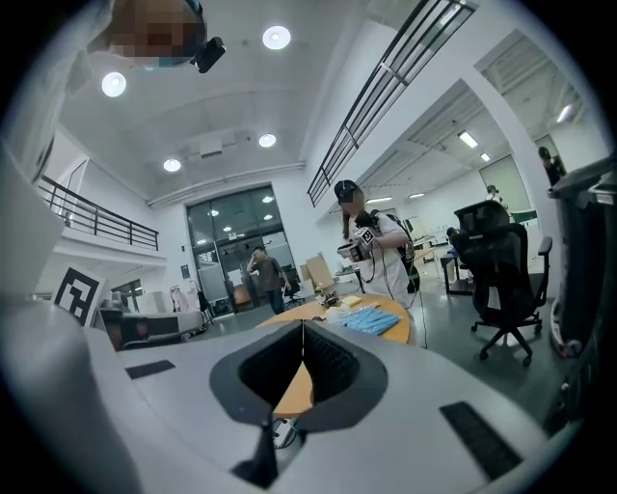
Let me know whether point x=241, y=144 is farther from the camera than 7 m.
Nope.
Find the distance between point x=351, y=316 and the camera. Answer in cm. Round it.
62 cm.
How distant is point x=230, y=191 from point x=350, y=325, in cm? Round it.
543 cm.
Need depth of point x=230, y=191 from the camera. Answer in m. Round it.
4.55 m.
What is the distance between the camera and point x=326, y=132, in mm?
3232 mm.
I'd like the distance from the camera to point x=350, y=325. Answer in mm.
561 mm.
